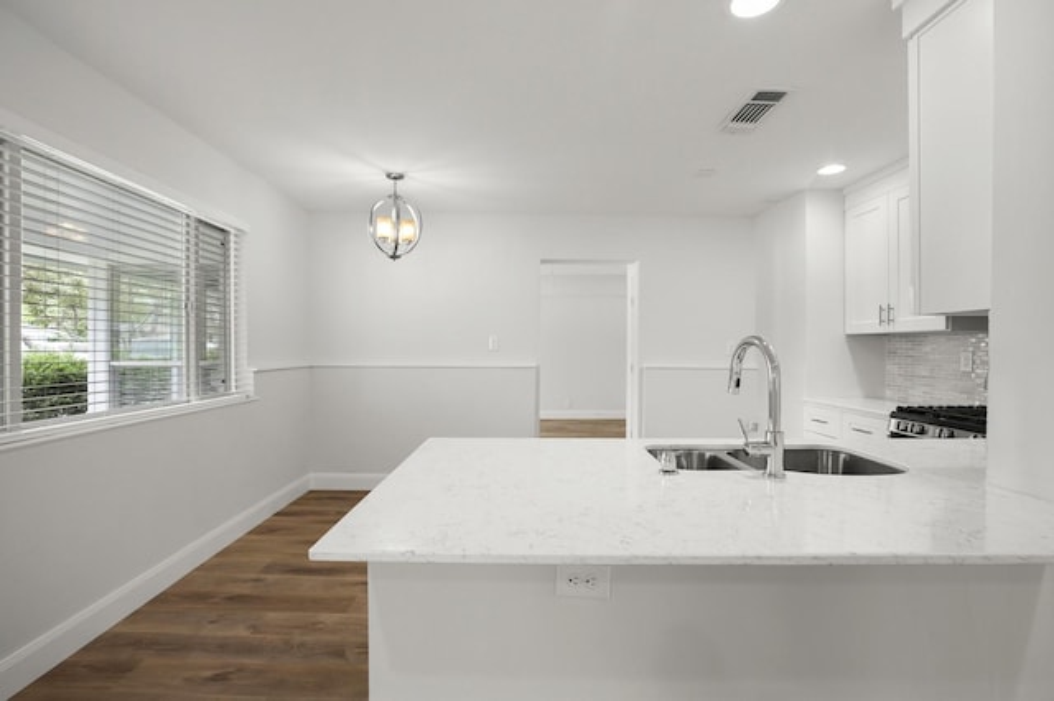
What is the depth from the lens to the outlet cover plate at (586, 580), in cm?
124.9
